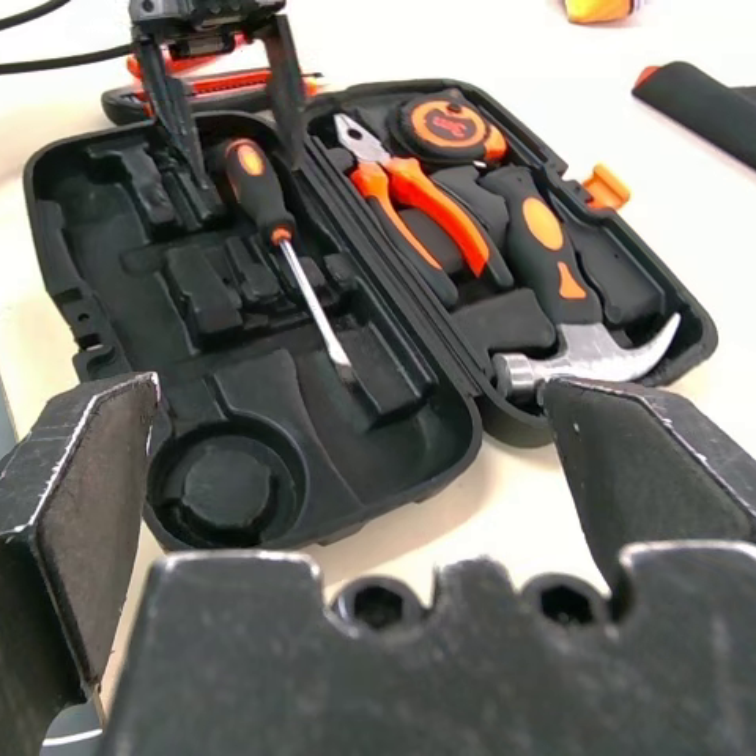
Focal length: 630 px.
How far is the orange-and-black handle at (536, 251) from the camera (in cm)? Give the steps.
True size: about 3.5 cm
Opposite edges: (509, 266), (568, 236)
Apparent size = sqrt((568 - 509)^2 + (266 - 236)^2) = 66 px
Depth = focal length * true size / apparent size = 630 * 3.5 / 66 = 33.4 cm
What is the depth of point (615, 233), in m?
0.34
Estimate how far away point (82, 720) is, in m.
0.07
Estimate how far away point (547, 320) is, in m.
0.29
